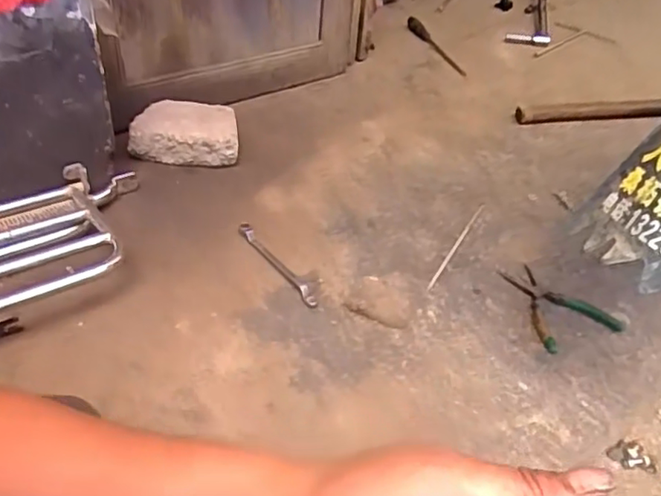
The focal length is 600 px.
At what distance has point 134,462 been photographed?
26.8 centimetres

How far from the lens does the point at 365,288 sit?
1013 mm

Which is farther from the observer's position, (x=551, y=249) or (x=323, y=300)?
(x=551, y=249)

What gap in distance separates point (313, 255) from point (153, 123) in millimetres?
441

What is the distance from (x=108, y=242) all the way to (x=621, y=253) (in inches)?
27.58

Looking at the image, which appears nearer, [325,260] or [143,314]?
[143,314]

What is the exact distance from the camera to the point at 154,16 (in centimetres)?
119.4

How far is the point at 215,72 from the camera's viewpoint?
134.1cm

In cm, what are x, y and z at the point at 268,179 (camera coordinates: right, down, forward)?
(-13.0, -13.9, 122.2)

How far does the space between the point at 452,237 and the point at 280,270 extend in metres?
0.336

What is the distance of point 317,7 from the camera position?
1.502 metres

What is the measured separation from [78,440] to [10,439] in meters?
0.034

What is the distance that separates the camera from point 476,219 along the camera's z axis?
3.897 feet

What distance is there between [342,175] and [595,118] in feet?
2.209

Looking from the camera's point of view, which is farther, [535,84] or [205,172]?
[535,84]

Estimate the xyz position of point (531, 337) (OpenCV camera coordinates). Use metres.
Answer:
(0.303, 0.139, 0.974)

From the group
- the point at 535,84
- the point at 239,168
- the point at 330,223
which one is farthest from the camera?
the point at 535,84

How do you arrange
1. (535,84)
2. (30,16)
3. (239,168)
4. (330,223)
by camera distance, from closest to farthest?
(30,16), (330,223), (239,168), (535,84)

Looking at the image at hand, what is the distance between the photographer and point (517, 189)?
1293 millimetres

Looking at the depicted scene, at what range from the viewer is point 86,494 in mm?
258

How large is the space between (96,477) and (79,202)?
832 mm

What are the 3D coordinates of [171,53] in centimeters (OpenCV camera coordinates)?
(-33.6, -40.8, 124.7)

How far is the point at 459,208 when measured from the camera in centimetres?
121.7
